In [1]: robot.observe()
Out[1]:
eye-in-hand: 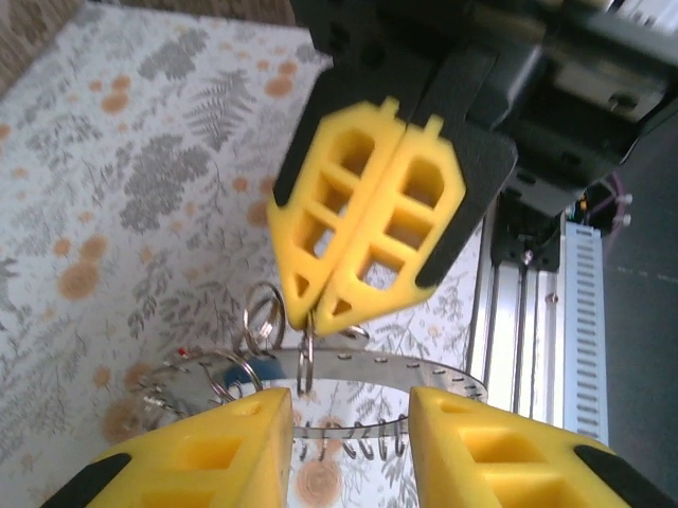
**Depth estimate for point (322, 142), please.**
~105 millimeters

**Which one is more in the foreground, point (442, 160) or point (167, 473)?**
Point (167, 473)

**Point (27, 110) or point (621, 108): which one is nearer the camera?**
Point (621, 108)

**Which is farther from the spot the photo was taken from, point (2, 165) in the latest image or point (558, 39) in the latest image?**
Point (2, 165) in the latest image

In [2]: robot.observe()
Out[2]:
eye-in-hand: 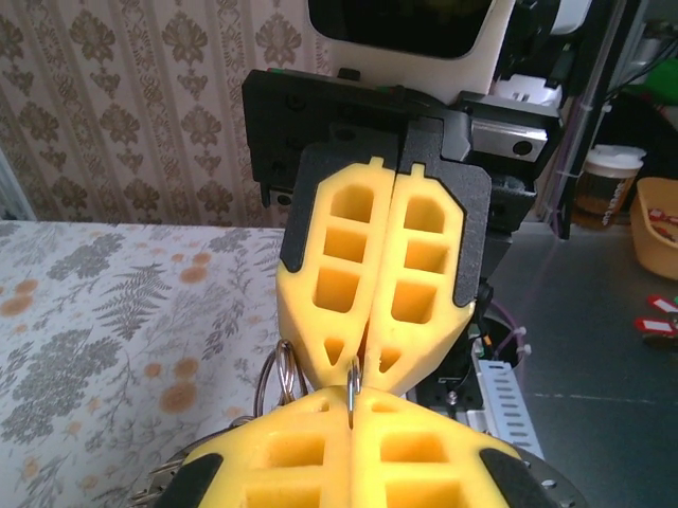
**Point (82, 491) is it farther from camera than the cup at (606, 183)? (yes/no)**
No

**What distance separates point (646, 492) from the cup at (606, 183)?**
~485 millimeters

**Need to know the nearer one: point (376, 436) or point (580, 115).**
Point (376, 436)

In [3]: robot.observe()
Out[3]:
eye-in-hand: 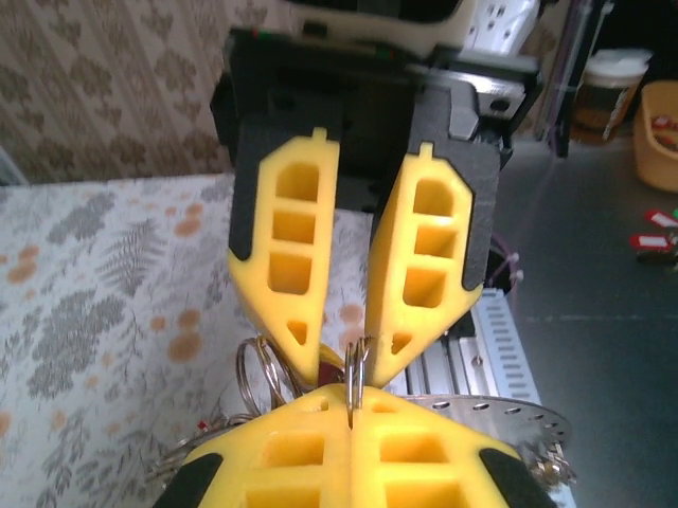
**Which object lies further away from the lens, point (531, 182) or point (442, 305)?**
Point (531, 182)

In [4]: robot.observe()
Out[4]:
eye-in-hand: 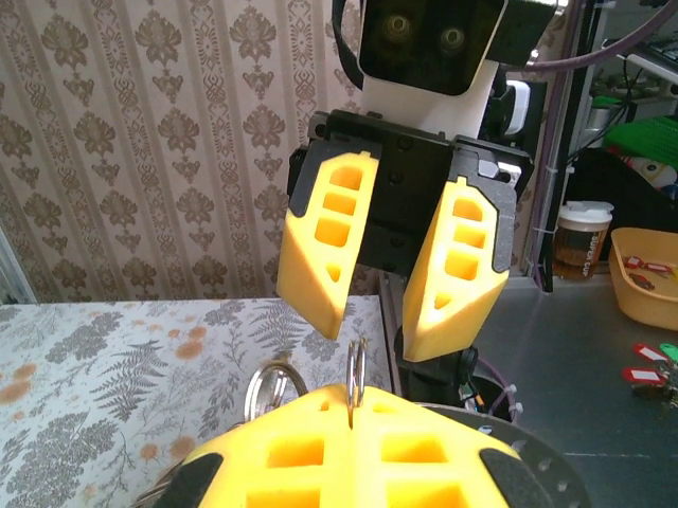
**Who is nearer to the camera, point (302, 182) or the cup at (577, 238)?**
Point (302, 182)

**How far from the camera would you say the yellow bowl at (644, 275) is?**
~760 millimeters

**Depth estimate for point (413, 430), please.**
~72 millimeters

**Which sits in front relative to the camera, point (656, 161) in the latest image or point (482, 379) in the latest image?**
Point (482, 379) in the latest image

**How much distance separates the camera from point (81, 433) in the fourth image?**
~514 millimeters

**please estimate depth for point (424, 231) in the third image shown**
~110 millimeters

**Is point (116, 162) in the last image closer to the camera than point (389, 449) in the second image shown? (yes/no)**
No

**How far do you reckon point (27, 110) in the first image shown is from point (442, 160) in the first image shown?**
~718 millimeters

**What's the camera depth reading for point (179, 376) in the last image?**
~596 millimeters

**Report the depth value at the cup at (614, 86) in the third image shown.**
~636 millimeters

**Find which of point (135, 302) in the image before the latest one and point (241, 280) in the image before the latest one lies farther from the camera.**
Point (135, 302) in the image before the latest one

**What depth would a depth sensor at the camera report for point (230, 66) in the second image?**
~633 millimeters

